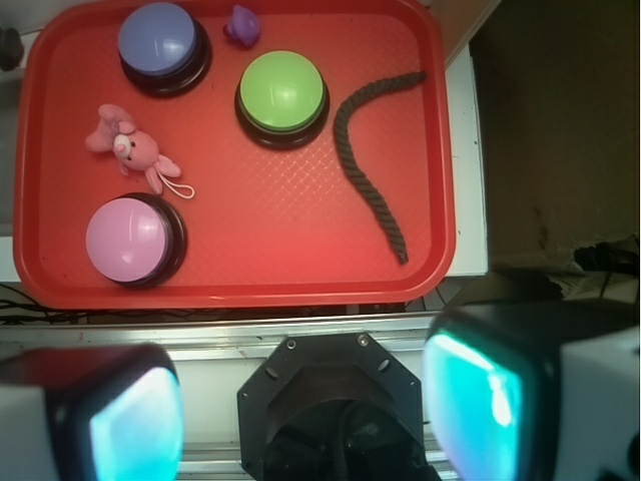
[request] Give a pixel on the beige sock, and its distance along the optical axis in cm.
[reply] This image doesn't seem to have a beige sock in it.
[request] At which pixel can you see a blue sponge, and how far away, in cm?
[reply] The camera can't see the blue sponge from here.
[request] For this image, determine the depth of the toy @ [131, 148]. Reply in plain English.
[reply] Maybe 27.5 centimeters.
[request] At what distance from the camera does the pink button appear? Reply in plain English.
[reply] Looks like 26.8 centimeters.
